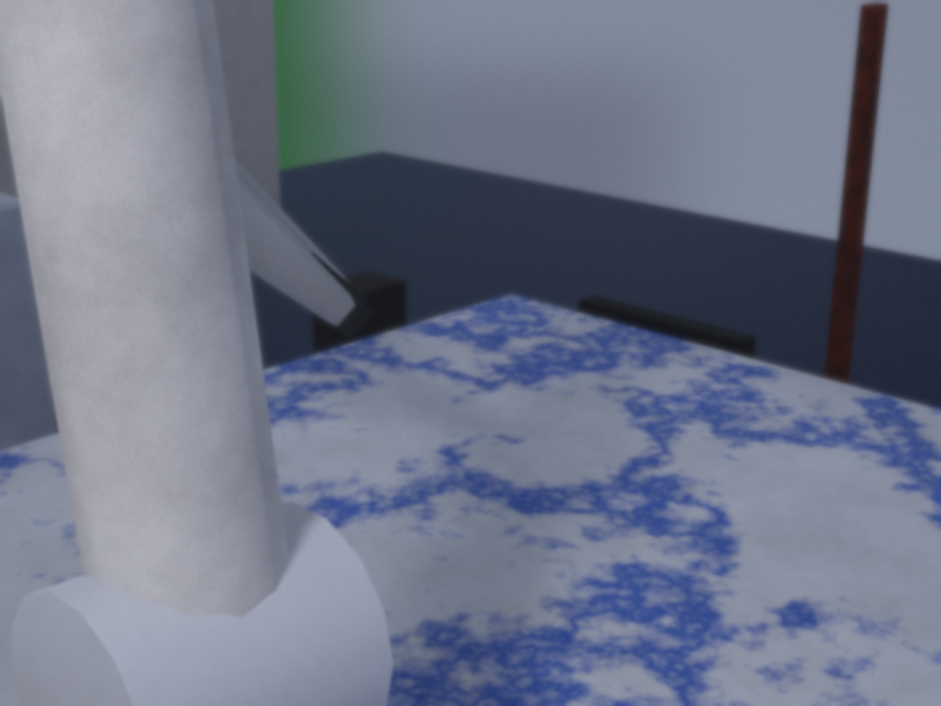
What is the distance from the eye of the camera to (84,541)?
1.388ft

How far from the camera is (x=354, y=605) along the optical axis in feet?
1.464

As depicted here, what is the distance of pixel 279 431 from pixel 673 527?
1.007 feet

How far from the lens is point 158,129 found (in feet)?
1.272

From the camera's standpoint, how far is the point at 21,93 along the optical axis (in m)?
0.386

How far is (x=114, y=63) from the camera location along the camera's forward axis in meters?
0.380

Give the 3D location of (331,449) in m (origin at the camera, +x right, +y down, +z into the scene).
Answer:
(-0.098, 0.068, 0.972)

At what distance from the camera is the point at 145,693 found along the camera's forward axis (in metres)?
0.395

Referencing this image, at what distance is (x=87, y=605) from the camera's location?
407mm

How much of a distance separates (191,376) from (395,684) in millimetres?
330

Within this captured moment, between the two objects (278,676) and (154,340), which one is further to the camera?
(278,676)

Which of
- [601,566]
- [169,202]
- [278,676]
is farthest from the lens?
[601,566]

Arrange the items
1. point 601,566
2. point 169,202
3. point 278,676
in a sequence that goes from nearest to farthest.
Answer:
point 169,202
point 278,676
point 601,566

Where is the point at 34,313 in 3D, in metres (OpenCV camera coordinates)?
(-0.396, -0.036, 1.249)

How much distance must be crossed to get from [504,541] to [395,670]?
0.156 metres

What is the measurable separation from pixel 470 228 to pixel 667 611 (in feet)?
14.364

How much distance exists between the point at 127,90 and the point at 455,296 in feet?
12.763

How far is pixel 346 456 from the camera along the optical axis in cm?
96.0

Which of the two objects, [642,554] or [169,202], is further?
[642,554]

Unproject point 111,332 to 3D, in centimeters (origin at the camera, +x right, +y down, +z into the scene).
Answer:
(-10.3, -0.6, 39.6)

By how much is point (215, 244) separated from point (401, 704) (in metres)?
0.339

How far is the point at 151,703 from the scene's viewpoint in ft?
1.295

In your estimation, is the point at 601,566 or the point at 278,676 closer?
the point at 278,676
